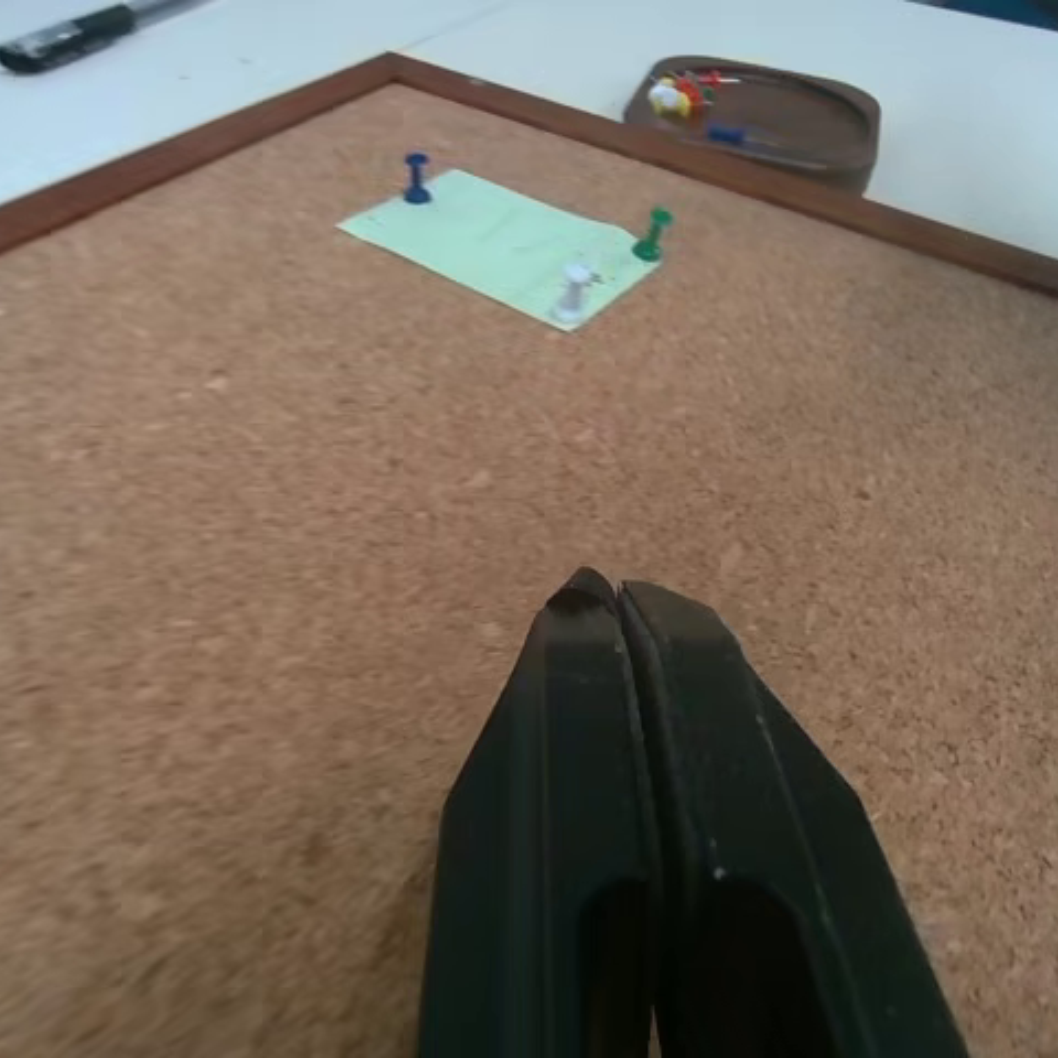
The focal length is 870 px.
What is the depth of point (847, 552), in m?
0.158
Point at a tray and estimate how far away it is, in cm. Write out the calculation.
Position in the image: (761, 122)
Edges: (646, 74), (877, 148)
Size in the image = sqrt((877 - 646)**2 + (148 - 74)**2) = 243 px
Physical size ~ 9.2 cm
Depth = focal length * physical size / size in the image = 870 * 9.2 / 243 = 32.9 cm
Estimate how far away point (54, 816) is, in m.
0.113
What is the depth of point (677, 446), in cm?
17.5
